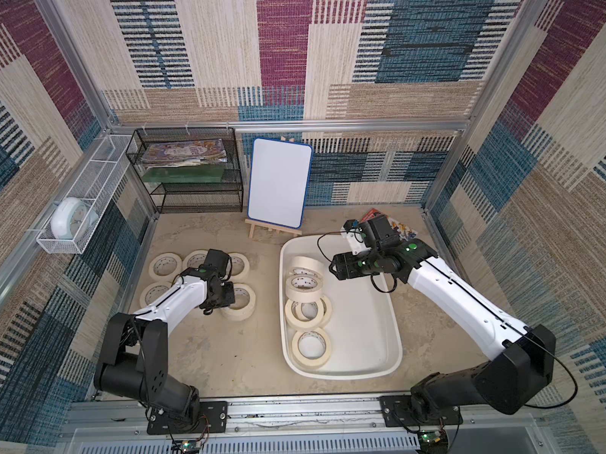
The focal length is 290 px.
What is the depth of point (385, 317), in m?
0.881
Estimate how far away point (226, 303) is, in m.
0.820
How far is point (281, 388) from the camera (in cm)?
79.0
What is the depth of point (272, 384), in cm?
80.5
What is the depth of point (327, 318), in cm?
88.8
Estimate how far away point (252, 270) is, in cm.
104.7
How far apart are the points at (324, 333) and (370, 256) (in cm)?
32.0
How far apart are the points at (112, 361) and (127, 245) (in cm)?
72.3
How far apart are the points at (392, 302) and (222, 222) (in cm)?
71.3
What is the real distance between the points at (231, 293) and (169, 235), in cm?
48.0
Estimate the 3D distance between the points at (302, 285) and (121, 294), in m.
0.643
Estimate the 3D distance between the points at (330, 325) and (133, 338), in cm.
59.8
